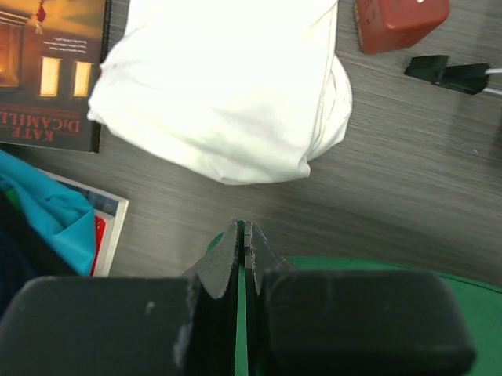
**After a 90-degree clockwise rotation of the image, is the red block at (391, 25) positioned above or below the brown book at (52, 39)?**
below

**Suppose the photo fades out column by column, beginning on the right. Is the brown book at (52, 39) gone before the middle of the picture?**
no

